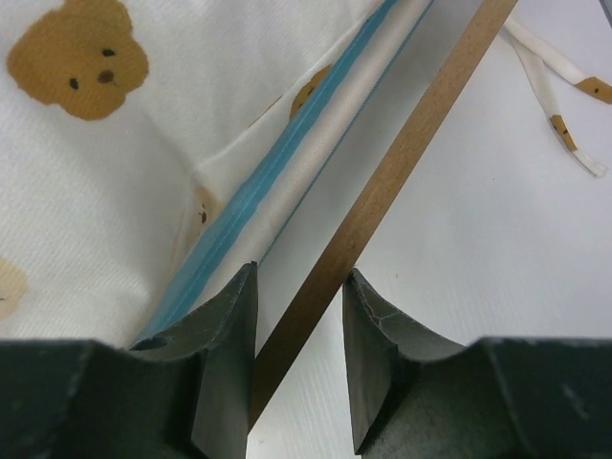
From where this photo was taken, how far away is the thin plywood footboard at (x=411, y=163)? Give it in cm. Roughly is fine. It's 14 cm away.
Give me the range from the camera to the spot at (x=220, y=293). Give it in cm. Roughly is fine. That's 11 cm.
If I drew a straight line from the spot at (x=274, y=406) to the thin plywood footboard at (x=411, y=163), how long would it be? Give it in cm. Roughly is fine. Approximately 21 cm.
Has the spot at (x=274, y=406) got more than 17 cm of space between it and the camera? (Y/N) Y
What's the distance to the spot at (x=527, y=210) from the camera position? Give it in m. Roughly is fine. I'd estimate 0.29 m.
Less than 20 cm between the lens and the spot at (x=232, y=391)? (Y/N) Y
